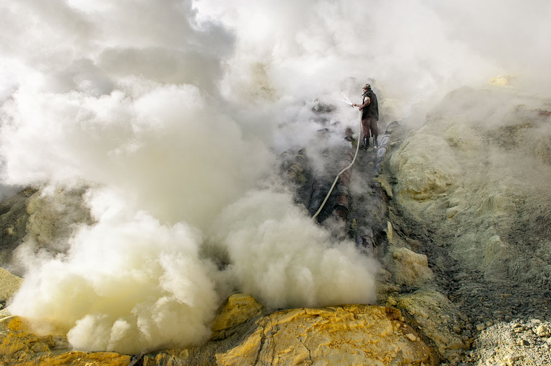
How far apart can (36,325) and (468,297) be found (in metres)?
5.22

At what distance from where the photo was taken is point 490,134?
6229 millimetres

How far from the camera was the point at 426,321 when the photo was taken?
11.4ft

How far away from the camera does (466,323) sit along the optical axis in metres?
3.42

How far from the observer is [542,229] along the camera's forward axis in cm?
418

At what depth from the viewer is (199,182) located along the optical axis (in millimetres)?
6729

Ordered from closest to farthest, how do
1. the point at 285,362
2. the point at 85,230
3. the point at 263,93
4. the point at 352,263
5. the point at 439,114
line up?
the point at 285,362 < the point at 352,263 < the point at 85,230 < the point at 439,114 < the point at 263,93

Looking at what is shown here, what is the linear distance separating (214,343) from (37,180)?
5.59 metres

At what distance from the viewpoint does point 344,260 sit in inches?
158

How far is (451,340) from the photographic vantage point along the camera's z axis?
3.23 meters

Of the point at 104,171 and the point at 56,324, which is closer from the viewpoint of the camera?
the point at 56,324

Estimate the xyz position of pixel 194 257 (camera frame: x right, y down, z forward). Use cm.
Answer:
(-123, 114, 446)

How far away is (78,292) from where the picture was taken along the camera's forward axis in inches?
143

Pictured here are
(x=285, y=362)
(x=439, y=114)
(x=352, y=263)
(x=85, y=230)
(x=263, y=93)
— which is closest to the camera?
(x=285, y=362)

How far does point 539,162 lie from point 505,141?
2.84ft

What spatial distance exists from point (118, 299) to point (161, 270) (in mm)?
604

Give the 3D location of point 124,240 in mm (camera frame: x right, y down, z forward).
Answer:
(-2176, 823, 4234)

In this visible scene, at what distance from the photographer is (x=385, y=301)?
12.6ft

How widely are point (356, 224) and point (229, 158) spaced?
3809 mm

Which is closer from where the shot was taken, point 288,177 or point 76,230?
point 76,230

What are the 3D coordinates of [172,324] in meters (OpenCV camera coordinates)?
(-1.18, 1.62, 3.34)

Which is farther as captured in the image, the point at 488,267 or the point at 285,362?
the point at 488,267

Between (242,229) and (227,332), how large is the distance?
1.85 metres
